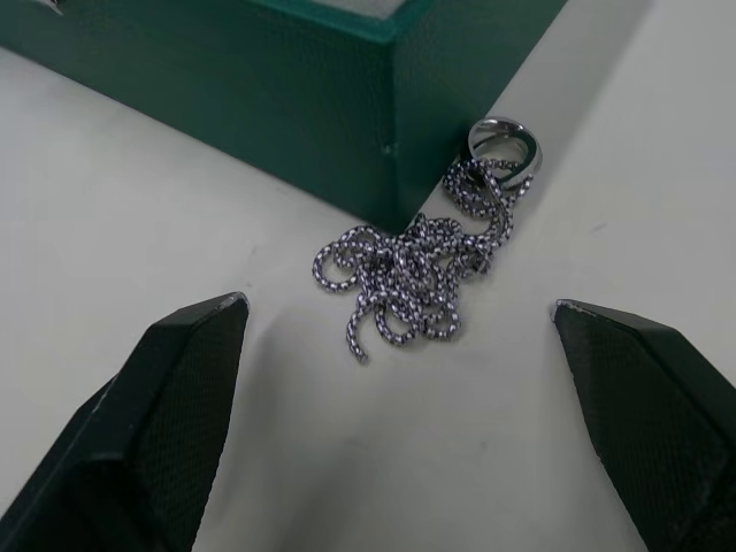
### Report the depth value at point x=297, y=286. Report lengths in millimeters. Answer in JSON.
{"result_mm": 112}

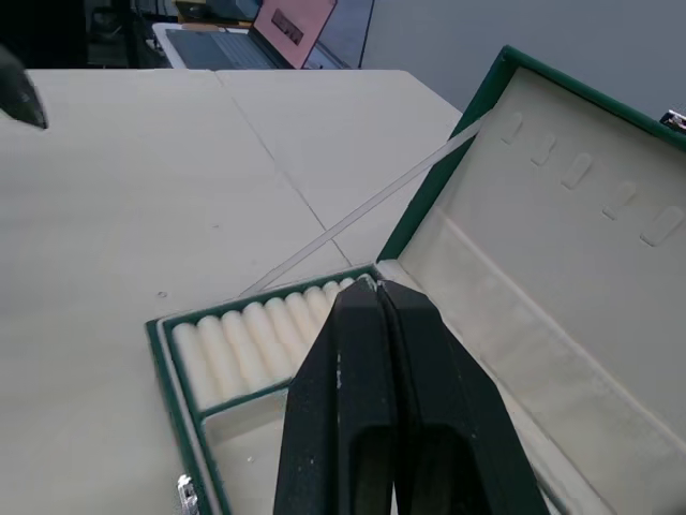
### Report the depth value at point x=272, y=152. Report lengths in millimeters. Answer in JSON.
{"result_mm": 524}

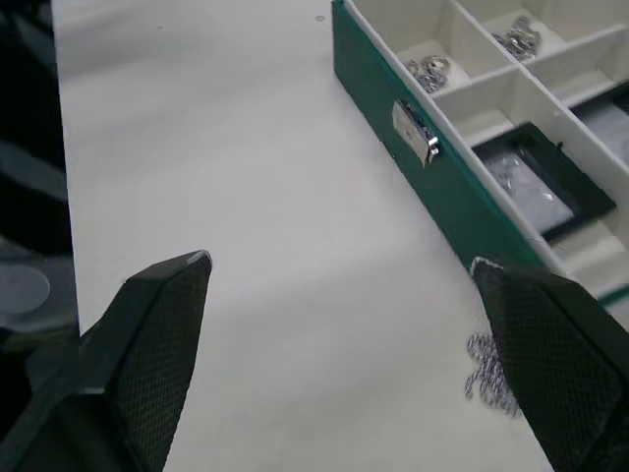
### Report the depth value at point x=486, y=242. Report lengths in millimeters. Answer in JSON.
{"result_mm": 179}

